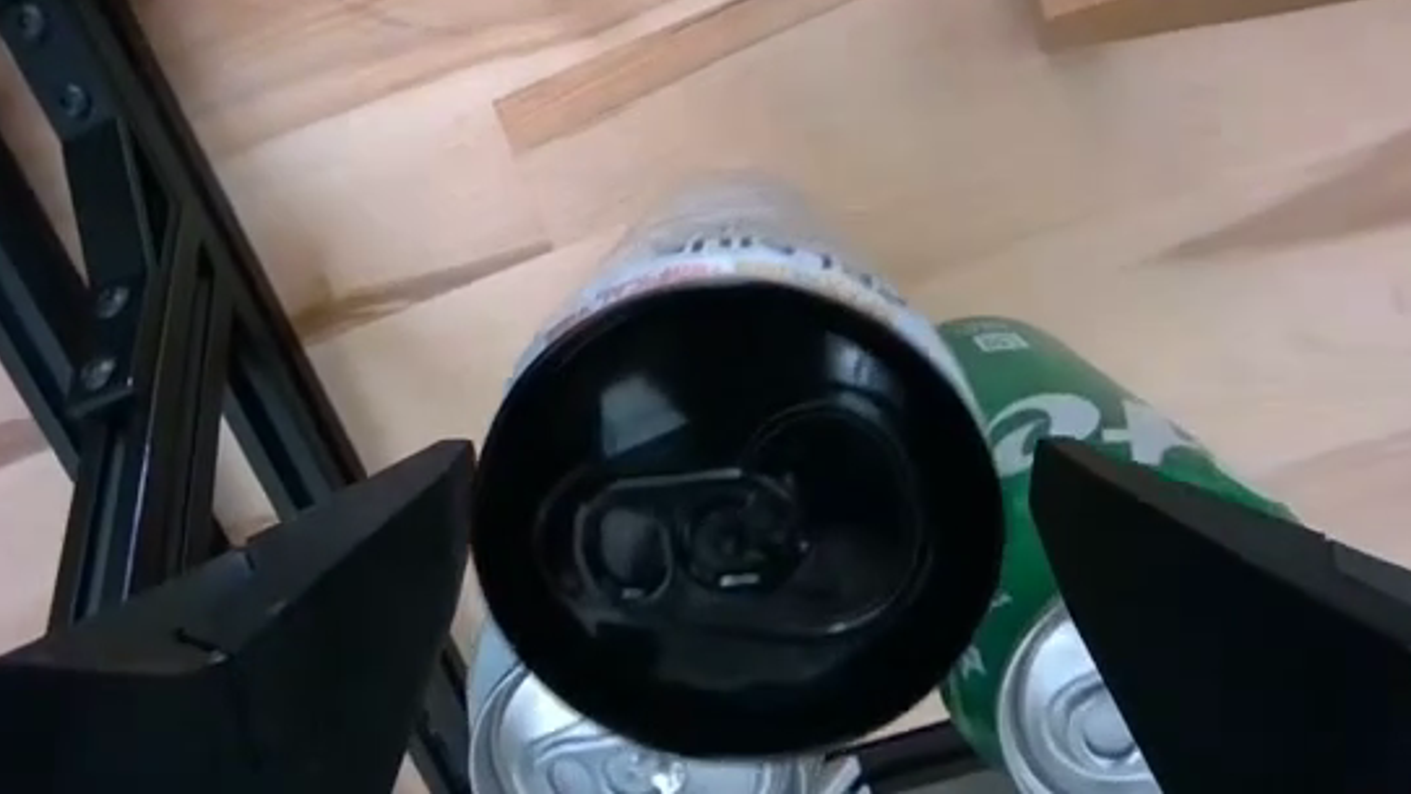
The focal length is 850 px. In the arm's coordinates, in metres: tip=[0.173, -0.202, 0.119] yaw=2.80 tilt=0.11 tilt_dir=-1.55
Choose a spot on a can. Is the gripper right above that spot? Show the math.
Can: pixel (740, 508)
Spot straight below the gripper: (762, 479)
Offset right in the image ≈ -0.003 m
Offset up in the image ≈ 0.003 m
Image right, in the arm's axes = (cos(yaw), sin(yaw)) = (cos(2.80), sin(2.80)) = (-0.942, 0.335)
Image up, in the arm's axes = (-sin(yaw), cos(yaw)) = (-0.335, -0.942)
Move = offset right × image right + offset up × image up = -0.003 × (-0.942, 0.335) + 0.003 × (-0.335, -0.942) = (0.002, -0.004) m
Target = tip + move = (0.173, -0.202) + (0.002, -0.004) = (0.175, -0.206) m
Length of the move = √(0.002² + (-0.004)²) = 0.004 m
Lined up (within 0.02 m)? 0.004 < 0.02, so yes
